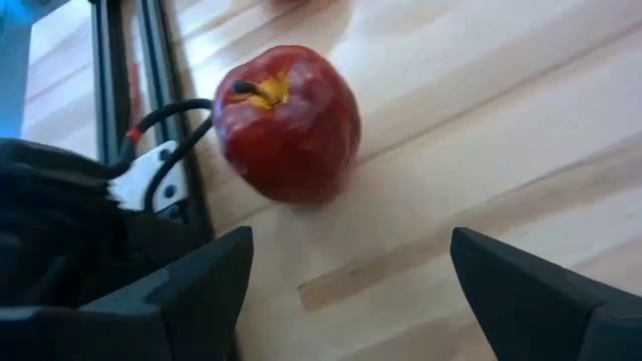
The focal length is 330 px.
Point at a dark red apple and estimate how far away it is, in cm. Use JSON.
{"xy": [286, 113], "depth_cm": 13.9}
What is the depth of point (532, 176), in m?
0.172
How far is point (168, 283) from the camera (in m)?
0.067
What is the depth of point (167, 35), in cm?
30.4
